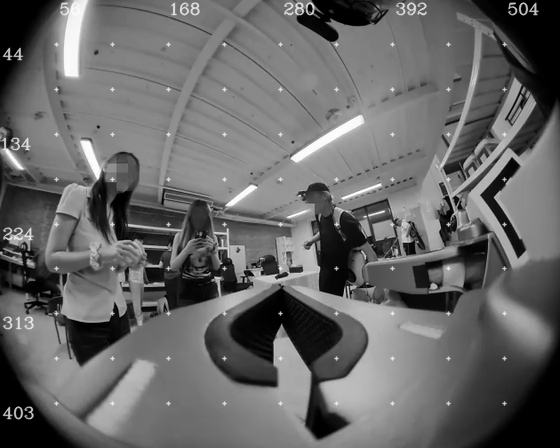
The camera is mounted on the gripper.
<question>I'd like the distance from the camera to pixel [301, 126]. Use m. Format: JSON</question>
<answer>{"answer_m": 1.69}</answer>
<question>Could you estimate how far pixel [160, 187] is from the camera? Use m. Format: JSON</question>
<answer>{"answer_m": 2.16}</answer>
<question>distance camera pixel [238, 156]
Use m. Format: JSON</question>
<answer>{"answer_m": 2.13}</answer>
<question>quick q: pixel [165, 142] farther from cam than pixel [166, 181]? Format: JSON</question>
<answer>{"answer": false}</answer>
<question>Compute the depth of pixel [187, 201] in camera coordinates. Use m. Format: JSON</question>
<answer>{"answer_m": 2.82}</answer>
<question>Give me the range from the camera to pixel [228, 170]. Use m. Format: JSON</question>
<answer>{"answer_m": 2.46}</answer>
